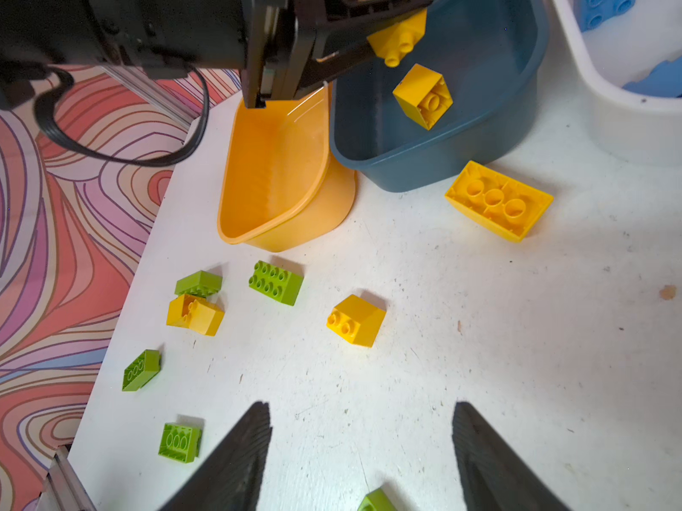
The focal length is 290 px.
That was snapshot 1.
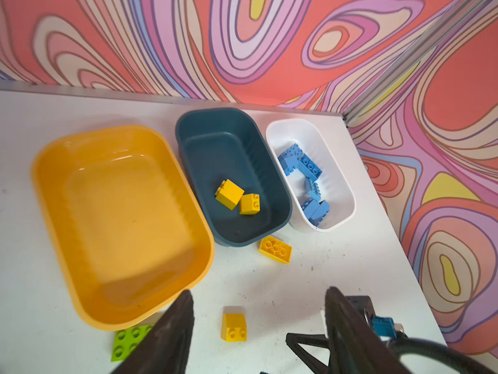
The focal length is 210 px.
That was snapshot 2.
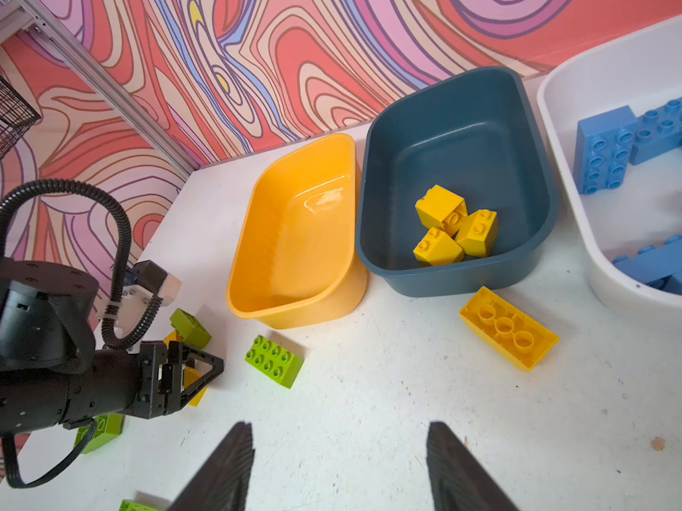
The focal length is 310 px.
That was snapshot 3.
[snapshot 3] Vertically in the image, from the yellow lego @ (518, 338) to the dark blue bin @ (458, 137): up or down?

up

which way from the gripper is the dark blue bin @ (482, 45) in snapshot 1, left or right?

right

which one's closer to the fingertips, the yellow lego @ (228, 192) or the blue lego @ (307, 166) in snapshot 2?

yellow lego

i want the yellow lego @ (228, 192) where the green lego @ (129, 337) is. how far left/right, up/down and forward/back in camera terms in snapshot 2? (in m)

left by 0.110, then down by 0.165, then back by 0.119

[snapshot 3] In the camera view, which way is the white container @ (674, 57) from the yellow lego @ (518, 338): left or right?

right

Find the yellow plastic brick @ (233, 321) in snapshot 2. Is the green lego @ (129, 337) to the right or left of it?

left

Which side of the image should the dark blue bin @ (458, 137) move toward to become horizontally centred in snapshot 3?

left

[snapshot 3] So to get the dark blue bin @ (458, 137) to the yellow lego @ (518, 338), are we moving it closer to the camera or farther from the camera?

closer

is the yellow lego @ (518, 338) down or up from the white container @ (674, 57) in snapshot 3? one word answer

down

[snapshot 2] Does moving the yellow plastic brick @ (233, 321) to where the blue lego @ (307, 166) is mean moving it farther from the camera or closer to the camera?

farther

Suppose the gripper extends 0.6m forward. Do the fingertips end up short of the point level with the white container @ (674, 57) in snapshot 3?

No

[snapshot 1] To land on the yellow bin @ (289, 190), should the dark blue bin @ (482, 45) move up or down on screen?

down

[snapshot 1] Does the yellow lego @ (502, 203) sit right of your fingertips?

Yes

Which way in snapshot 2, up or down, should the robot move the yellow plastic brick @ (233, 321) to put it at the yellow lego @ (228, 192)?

up

